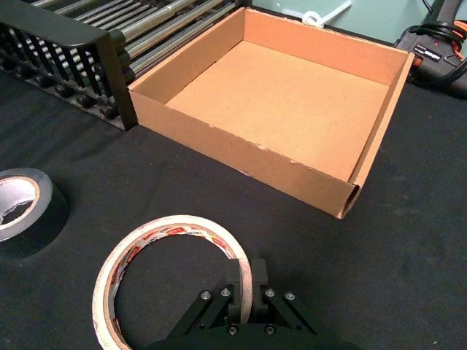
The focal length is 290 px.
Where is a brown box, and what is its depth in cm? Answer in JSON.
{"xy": [284, 100], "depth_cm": 29.4}
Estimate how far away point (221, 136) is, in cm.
21.4
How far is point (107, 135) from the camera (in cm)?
26.0
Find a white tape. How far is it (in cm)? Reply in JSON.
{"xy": [168, 226], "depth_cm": 19.3}
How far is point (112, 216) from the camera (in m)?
0.21
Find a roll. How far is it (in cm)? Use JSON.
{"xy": [33, 233], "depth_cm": 17.9}
